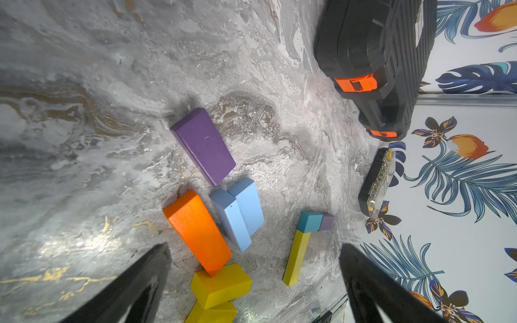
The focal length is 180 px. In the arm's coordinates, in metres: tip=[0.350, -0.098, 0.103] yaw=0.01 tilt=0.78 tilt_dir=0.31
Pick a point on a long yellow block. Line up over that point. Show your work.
Long yellow block: at (296, 257)
Where the gripper would land: (189, 198)
Offset right in the image ≈ 0.169 m
Offset up in the image ≈ -0.166 m
Image right, in the arm's axes = (cos(yaw), sin(yaw)) = (cos(0.01), sin(0.01)) = (1.000, 0.010)
Image up, in the arm's axes = (-sin(yaw), cos(yaw)) = (-0.010, 1.000)
Move = offset right × image right + offset up × image up = 0.169 × (1.000, 0.010) + (-0.166) × (-0.010, 1.000) = (0.171, -0.164) m
Target = tip + move = (0.350, -0.098) + (0.171, -0.164) = (0.521, -0.262) m
Length of the move = √(0.171² + (-0.164)²) = 0.237 m
Already lined up (within 0.02 m)? 0.237 ≥ 0.02, so no
